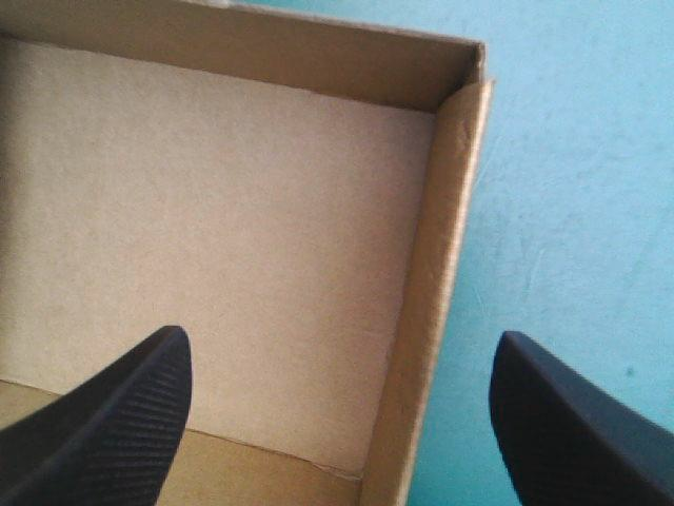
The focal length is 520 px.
**Sideways, where's the box at [242, 174] compared to the fingertips? Give it in meters.**
left 0.049

**Tool tip moves 0.3 m along its heading. Still short of the box at [242, 174] afterwards?**
no

